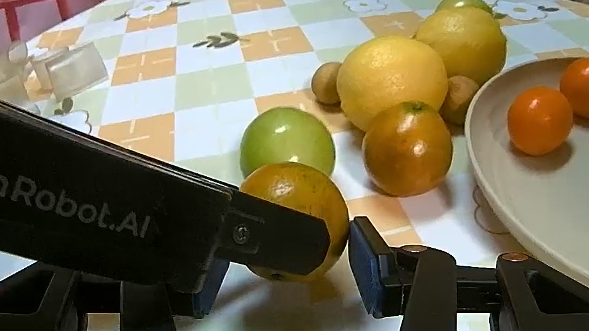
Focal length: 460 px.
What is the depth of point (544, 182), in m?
0.208
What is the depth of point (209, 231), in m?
0.077
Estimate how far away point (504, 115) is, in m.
0.246
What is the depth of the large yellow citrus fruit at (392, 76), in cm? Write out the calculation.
True size ≈ 6.1 cm
Opposite edges: (338, 93), (443, 62)
Size in the image = √((443 - 338)² + (93 - 62)²) = 109 px
Depth = focal length × true size / size in the image = 460 × 6.1 / 109 = 25.7 cm
